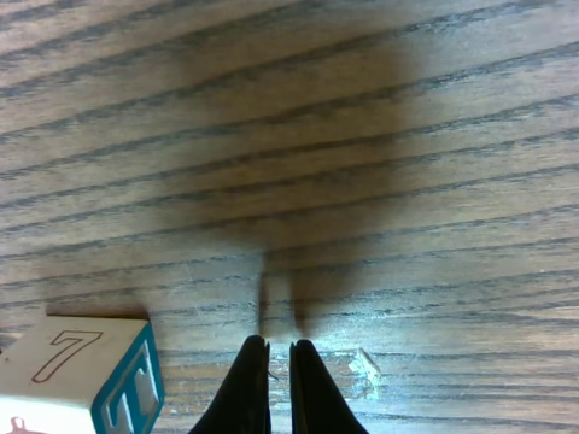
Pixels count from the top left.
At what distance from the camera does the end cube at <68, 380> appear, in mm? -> The distance between the lens and the end cube at <68, 380> is 85 mm.
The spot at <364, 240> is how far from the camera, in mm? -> The distance between the lens and the spot at <364, 240> is 92 mm.
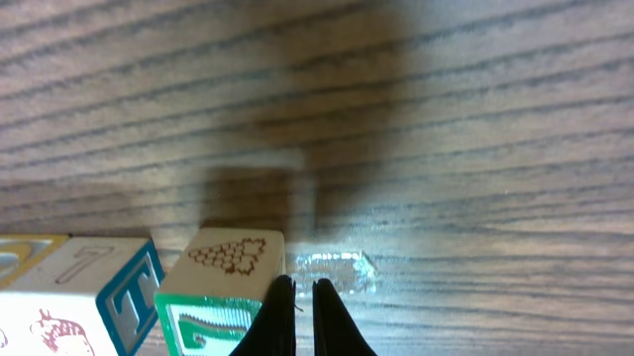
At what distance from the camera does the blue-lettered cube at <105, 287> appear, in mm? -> The distance between the lens and the blue-lettered cube at <105, 287> is 92 mm.
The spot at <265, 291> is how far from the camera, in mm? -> The distance between the lens and the spot at <265, 291> is 86 mm.
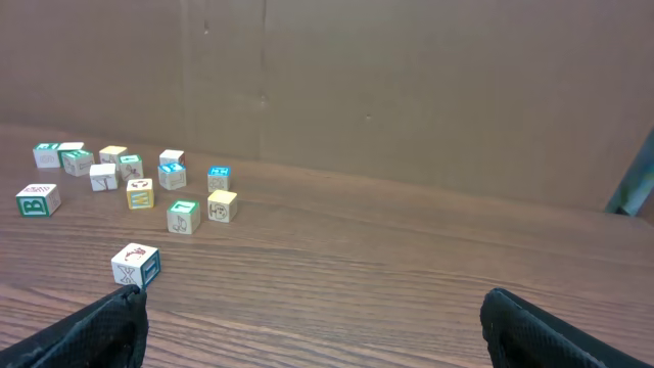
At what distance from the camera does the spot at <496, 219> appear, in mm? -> The distance between the lens and the spot at <496, 219> is 549 mm.
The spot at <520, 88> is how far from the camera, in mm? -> The distance between the lens and the spot at <520, 88> is 552 mm.
